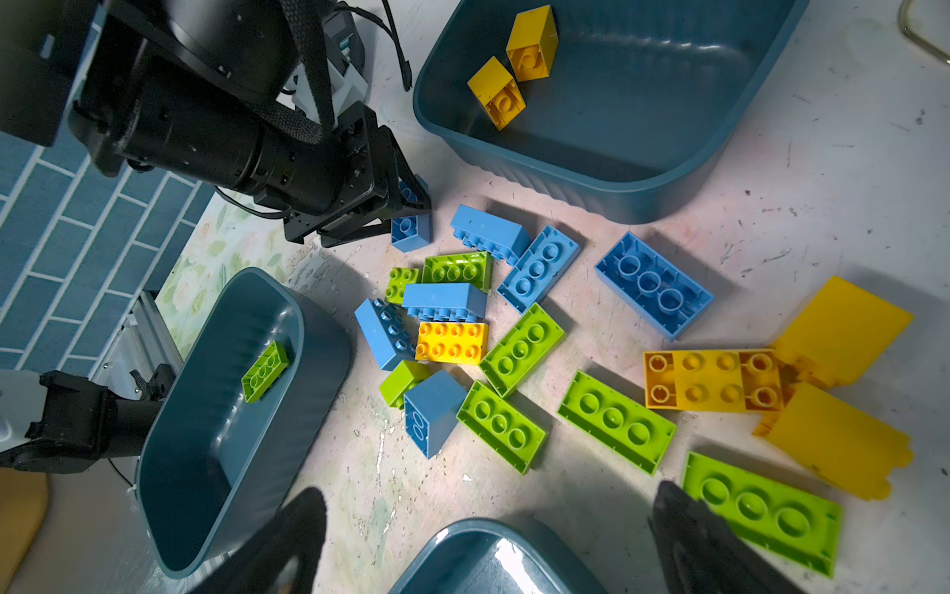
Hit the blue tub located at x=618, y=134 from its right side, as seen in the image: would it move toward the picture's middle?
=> yes
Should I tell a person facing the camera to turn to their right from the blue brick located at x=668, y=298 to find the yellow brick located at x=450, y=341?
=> yes
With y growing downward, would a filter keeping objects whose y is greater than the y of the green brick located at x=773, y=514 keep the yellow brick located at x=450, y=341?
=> no
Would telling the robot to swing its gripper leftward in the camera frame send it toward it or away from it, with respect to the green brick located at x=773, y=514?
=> away from it
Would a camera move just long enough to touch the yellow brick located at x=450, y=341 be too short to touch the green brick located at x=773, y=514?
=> no
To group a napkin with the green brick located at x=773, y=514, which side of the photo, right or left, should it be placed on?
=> right
